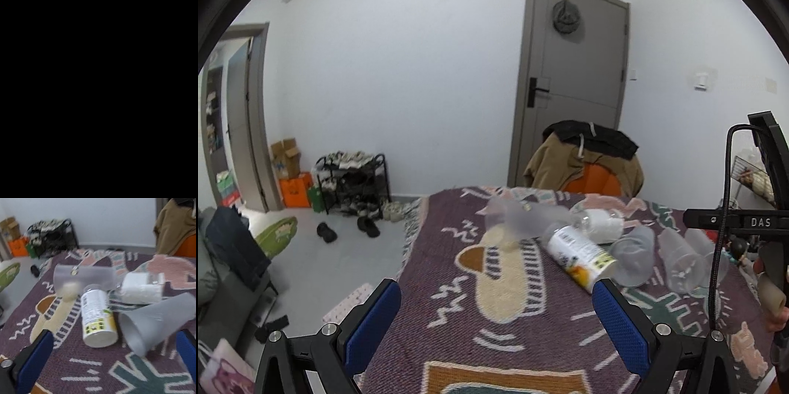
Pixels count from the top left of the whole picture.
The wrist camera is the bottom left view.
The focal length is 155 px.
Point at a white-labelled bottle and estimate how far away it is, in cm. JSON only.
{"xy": [143, 289], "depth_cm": 32.0}
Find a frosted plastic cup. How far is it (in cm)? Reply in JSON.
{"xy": [156, 323], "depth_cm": 23.8}
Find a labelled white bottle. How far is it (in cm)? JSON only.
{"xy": [97, 318], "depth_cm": 27.3}
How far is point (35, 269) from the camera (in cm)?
178.1
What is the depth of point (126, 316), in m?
0.269
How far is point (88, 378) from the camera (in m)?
0.248
